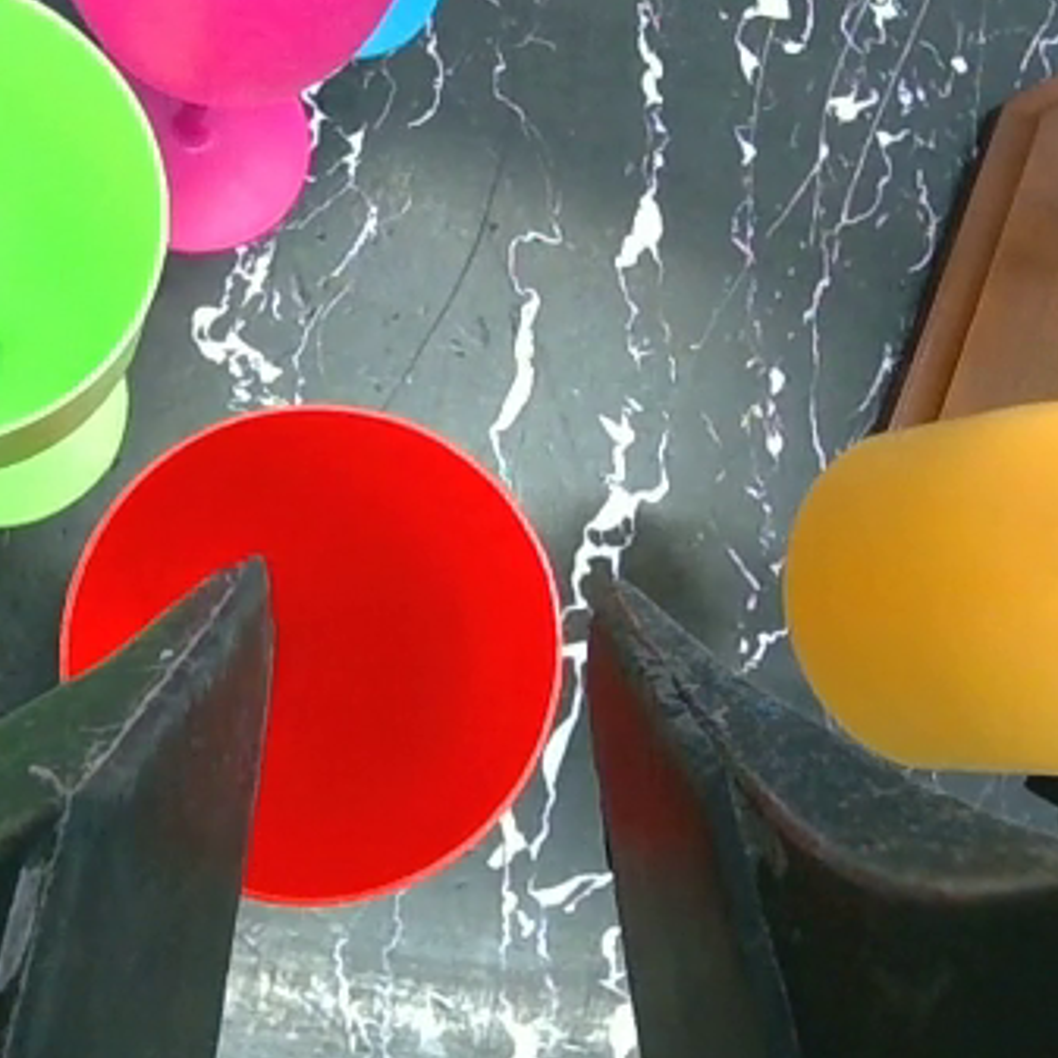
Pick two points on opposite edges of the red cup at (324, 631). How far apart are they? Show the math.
Physical size ≈ 8.3 cm
Edge pixels: (175, 450), (489, 830)
Size in the image = sqrt((489 - 175)^2 + (830 - 450)^2) = 493 px
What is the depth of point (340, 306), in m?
0.385
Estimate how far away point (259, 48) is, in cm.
24.9
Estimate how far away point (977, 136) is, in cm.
46.1
